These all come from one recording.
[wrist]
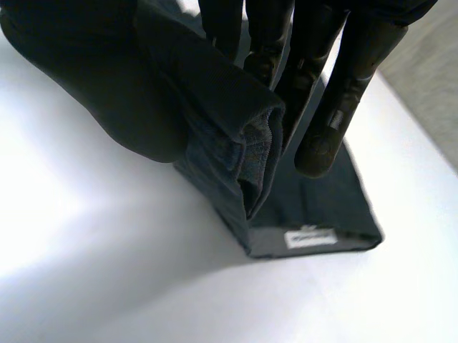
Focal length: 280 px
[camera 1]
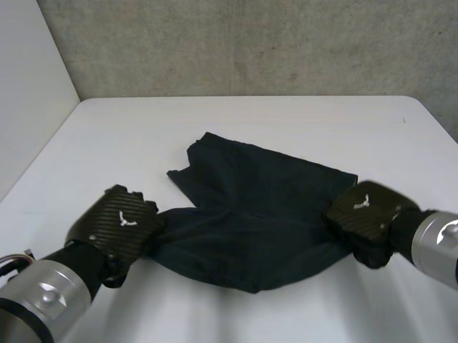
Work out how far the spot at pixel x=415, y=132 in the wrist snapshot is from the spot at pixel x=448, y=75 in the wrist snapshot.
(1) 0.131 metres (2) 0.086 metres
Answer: (1)
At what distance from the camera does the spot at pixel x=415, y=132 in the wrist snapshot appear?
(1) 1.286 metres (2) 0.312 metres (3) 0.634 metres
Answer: (3)
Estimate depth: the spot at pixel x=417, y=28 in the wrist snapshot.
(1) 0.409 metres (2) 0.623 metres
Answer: (2)
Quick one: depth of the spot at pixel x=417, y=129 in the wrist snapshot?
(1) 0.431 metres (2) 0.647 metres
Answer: (2)
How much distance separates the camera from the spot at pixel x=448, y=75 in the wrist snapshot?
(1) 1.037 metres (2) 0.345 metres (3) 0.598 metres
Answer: (3)
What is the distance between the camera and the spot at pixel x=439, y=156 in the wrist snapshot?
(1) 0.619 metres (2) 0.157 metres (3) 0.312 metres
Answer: (1)
